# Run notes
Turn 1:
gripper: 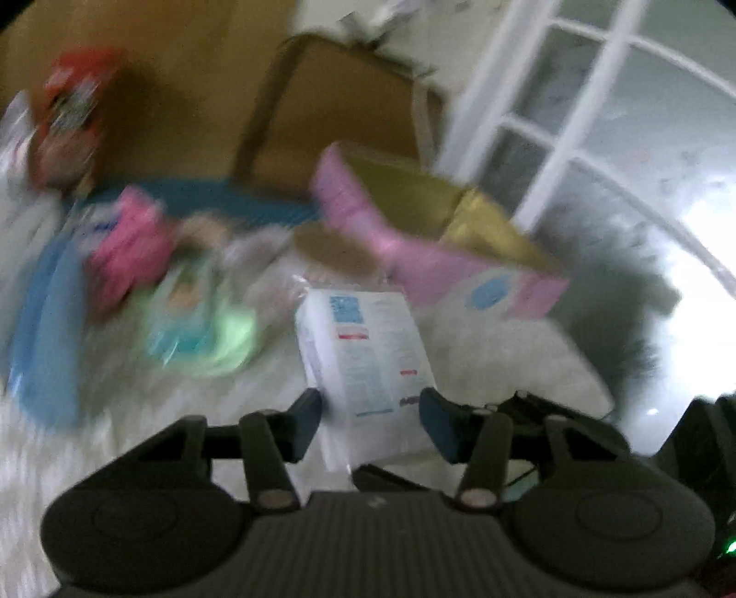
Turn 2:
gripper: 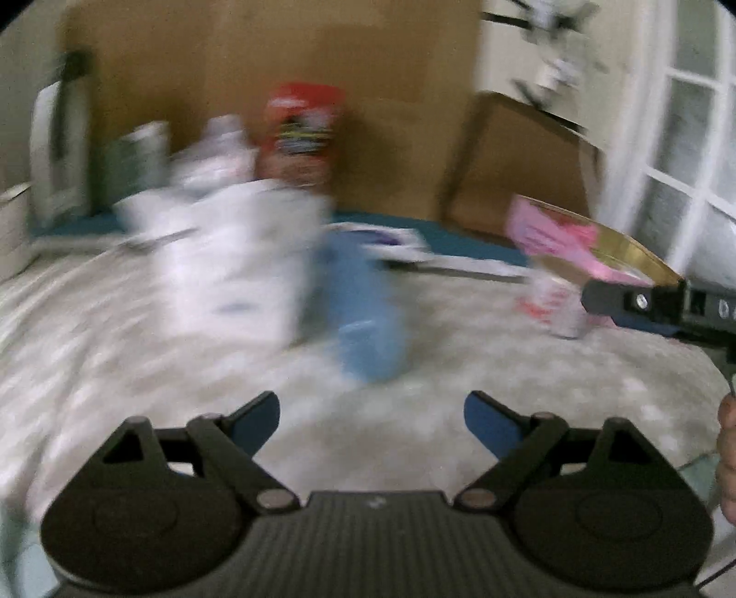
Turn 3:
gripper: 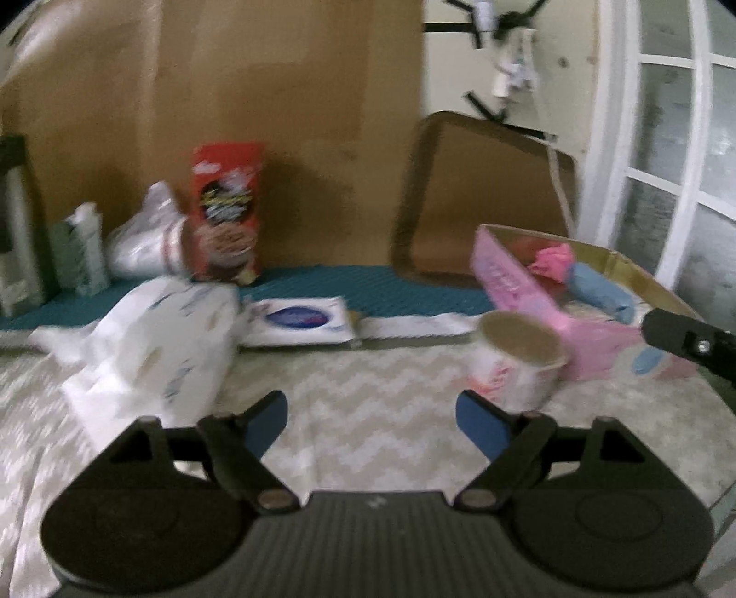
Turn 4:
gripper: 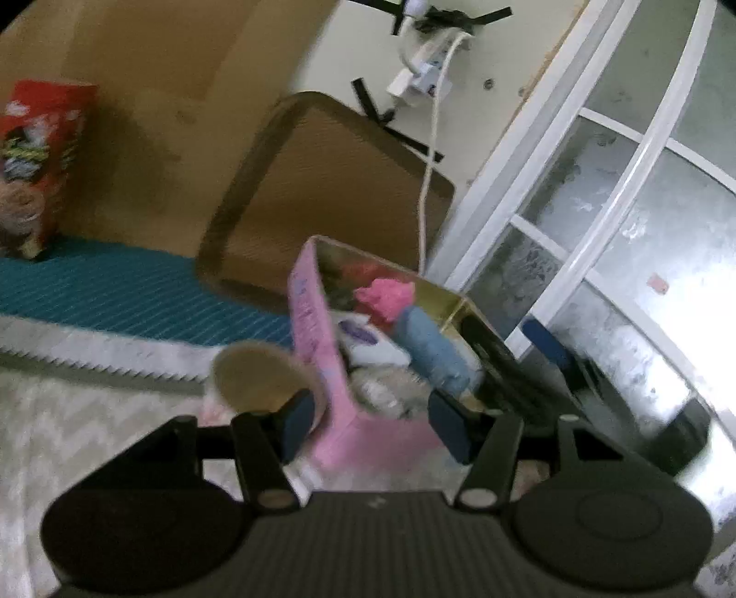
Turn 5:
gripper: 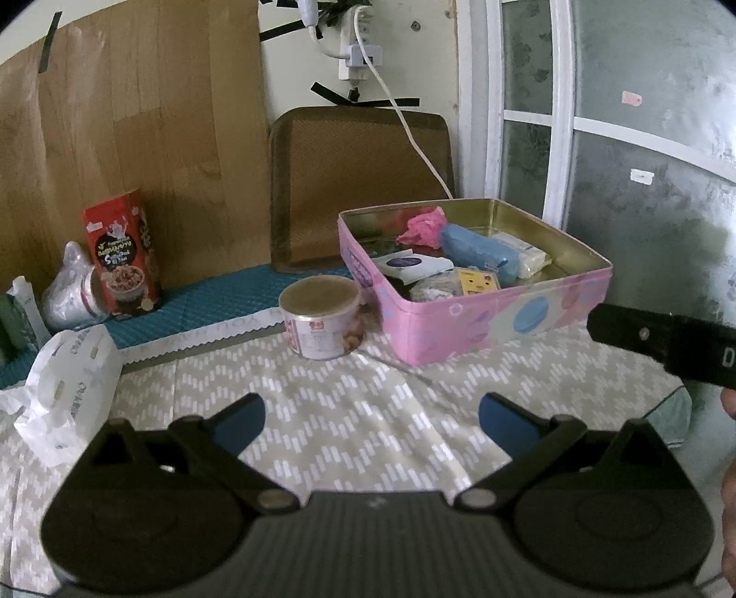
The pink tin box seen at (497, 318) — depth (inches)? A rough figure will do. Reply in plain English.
It's 13 inches away.
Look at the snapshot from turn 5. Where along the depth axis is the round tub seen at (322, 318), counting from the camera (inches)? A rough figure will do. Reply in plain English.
The camera is 12 inches from the round tub seen at (322, 318).
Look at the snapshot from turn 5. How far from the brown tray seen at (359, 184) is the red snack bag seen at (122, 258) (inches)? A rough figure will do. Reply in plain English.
Close to 16 inches.
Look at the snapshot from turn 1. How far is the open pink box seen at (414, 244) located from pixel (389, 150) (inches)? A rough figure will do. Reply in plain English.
About 15 inches apart.
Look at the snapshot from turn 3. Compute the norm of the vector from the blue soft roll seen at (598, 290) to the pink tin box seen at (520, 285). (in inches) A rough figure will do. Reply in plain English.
Looks like 7 inches.
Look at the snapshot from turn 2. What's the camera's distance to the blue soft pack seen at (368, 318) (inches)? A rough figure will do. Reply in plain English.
Its depth is about 7 inches.
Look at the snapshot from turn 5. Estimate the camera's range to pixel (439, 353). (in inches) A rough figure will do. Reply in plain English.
Approximately 13 inches.
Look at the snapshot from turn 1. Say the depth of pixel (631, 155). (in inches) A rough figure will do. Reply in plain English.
It's about 15 inches away.
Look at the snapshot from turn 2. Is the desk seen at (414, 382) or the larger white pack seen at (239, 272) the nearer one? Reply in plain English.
The larger white pack is closer.
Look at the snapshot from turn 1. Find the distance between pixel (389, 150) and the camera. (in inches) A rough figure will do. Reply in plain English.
Looks like 22 inches.
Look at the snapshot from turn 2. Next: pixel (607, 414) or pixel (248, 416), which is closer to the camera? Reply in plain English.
Pixel (248, 416) sits closer.
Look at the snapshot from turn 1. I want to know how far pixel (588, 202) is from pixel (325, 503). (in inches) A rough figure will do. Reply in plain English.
roughly 24 inches
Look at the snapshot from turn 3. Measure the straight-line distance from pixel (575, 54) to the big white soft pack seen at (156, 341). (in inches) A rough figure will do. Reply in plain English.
Straight line: 32 inches.
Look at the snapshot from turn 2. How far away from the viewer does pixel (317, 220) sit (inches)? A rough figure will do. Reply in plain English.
It's roughly 11 inches from the lens.
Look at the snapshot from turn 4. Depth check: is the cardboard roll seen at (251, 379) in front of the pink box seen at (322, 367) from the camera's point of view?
yes
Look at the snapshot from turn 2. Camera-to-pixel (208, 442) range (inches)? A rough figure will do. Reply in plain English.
Somewhere near 3 inches.
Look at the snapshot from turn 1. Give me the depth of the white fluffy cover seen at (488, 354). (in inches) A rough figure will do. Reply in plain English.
About 12 inches.
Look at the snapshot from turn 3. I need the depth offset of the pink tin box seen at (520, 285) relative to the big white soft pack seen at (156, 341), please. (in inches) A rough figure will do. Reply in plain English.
By about 6 inches.
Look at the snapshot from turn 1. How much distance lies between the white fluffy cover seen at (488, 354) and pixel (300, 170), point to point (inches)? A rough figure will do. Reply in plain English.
Best guess: 16 inches.
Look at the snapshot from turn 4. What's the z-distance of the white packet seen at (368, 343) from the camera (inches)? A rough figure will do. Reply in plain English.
Close to 15 inches.
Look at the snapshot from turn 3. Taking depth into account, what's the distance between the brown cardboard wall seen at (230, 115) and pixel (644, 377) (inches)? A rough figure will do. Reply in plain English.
About 25 inches apart.
